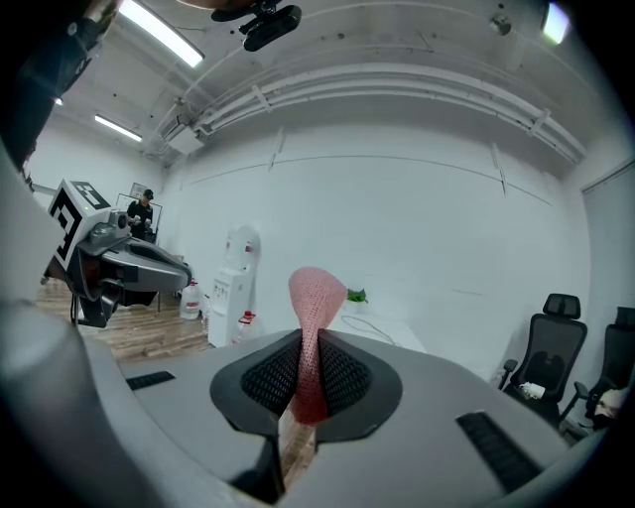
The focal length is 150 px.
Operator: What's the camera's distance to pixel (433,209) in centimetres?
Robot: 105
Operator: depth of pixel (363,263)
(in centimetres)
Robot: 119
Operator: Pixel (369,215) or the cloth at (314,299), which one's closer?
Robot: cloth at (314,299)
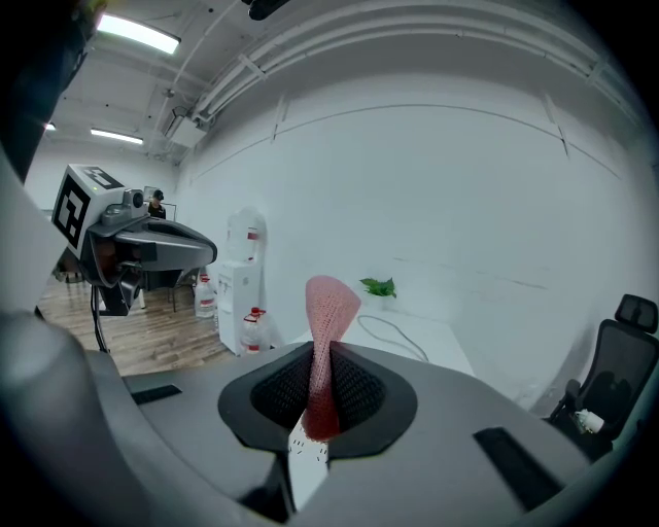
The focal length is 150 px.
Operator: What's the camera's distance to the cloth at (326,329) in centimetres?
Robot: 11
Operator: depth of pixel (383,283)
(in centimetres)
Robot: 88
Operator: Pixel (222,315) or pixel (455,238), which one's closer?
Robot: pixel (455,238)
